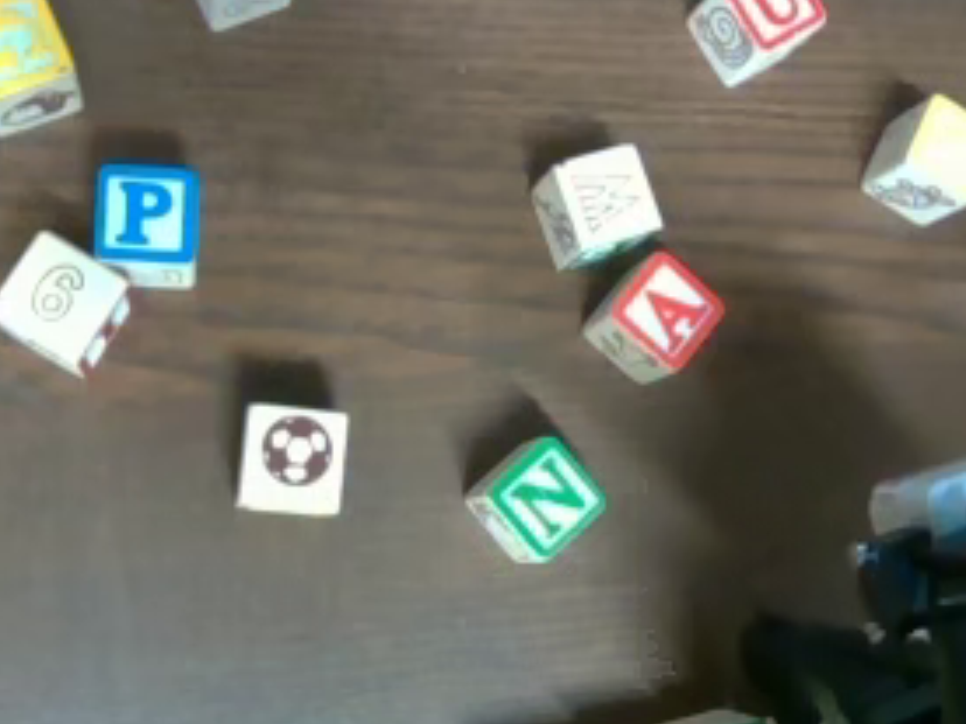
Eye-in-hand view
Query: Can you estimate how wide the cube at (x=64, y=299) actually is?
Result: roughly 3 centimetres
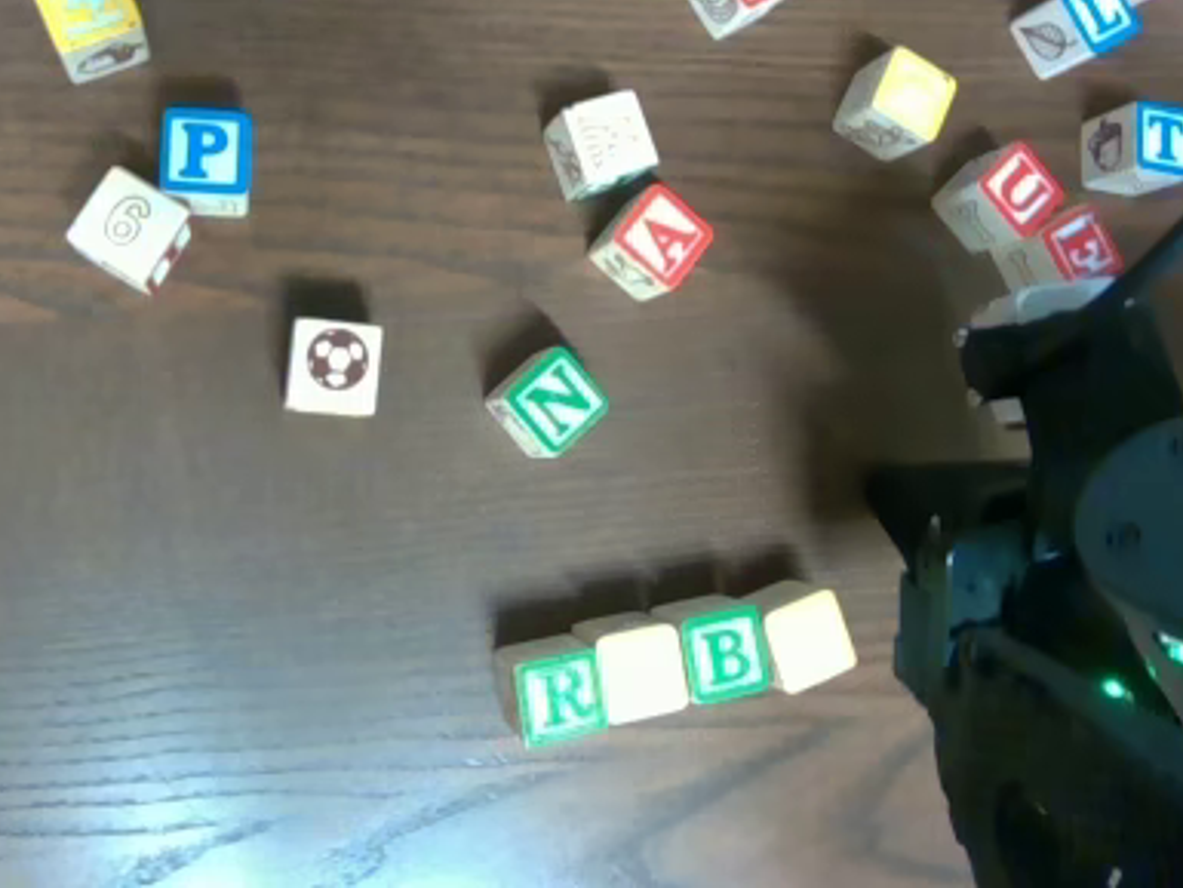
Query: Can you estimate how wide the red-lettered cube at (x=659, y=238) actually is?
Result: roughly 4 centimetres
